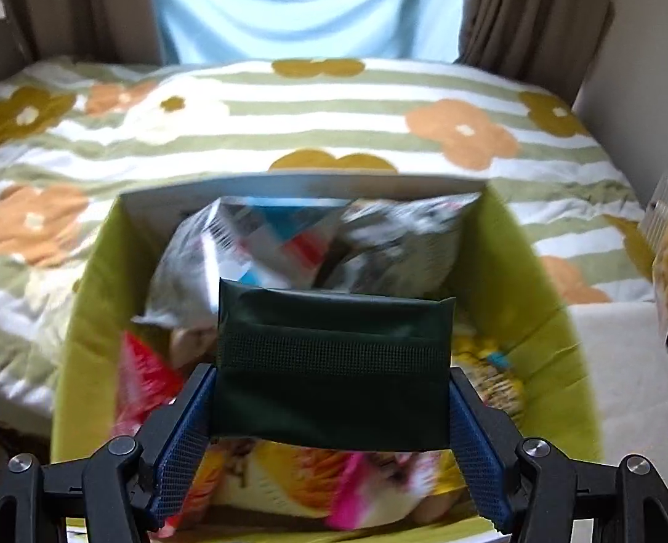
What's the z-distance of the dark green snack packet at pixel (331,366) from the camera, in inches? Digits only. 4.4
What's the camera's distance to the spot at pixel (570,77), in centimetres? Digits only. 106.6
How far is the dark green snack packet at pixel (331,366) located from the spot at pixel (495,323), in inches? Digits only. 8.7
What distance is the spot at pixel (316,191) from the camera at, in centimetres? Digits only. 29.2
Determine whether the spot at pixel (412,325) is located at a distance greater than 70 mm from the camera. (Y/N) Y
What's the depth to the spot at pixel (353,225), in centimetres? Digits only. 24.8
